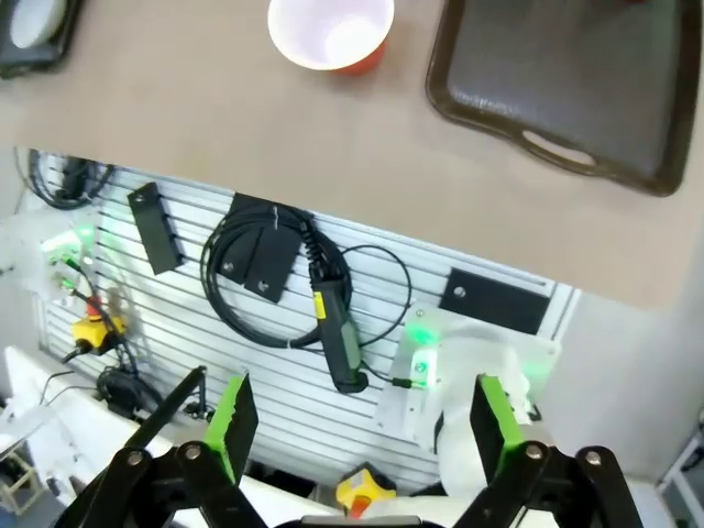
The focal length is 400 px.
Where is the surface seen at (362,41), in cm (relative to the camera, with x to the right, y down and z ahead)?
(0.5, -23.2, 35.5)

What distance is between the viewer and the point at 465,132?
366mm

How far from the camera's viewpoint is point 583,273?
38.2 centimetres

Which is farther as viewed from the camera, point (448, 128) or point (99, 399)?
point (99, 399)

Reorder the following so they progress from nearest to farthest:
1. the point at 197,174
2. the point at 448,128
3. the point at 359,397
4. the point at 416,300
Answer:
the point at 448,128, the point at 197,174, the point at 416,300, the point at 359,397

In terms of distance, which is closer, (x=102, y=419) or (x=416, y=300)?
(x=416, y=300)

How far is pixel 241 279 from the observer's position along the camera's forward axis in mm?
594

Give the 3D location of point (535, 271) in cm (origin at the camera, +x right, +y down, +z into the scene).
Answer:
(18.6, -0.2, 39.1)

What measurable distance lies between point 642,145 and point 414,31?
26.7 cm

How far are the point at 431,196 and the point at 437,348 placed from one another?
0.255 m

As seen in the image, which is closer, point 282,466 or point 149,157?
point 149,157

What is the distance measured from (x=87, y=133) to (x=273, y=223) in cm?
30.1

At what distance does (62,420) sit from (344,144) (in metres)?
0.911

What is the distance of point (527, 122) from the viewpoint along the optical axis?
13.76 inches

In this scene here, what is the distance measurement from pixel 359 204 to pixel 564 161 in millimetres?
208

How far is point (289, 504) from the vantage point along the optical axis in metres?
0.565

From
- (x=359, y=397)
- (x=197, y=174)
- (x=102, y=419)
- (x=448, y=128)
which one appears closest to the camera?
(x=448, y=128)

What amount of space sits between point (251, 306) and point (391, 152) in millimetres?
357

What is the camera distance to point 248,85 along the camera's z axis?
1.268ft

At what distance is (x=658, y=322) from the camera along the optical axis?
1.252 metres

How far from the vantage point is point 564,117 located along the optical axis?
13.42 inches

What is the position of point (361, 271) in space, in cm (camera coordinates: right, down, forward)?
(0.6, -0.2, 57.9)

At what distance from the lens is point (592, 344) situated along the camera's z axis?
132.7cm
